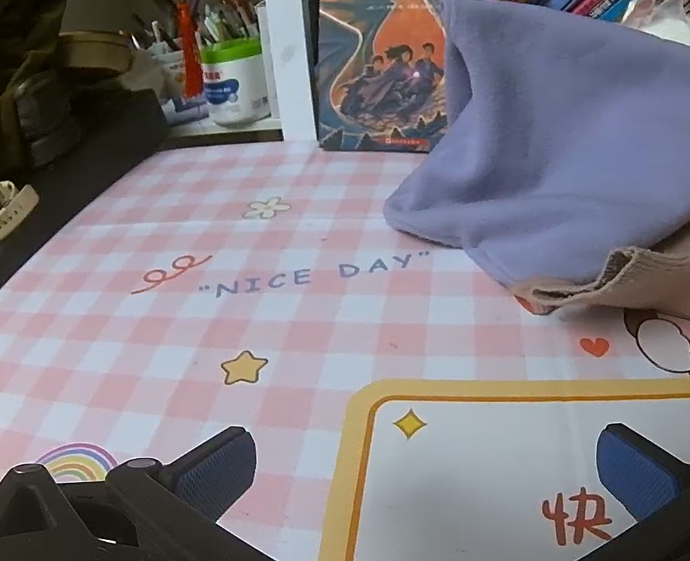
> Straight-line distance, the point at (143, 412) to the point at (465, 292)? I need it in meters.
The distance is about 0.20m.
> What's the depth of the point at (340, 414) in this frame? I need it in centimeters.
I'd say 24cm.
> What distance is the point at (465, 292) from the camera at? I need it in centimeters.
About 31cm.
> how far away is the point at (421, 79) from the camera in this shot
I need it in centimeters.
Its depth is about 46cm.
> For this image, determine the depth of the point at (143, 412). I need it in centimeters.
26cm.
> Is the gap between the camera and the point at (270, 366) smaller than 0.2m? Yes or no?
no
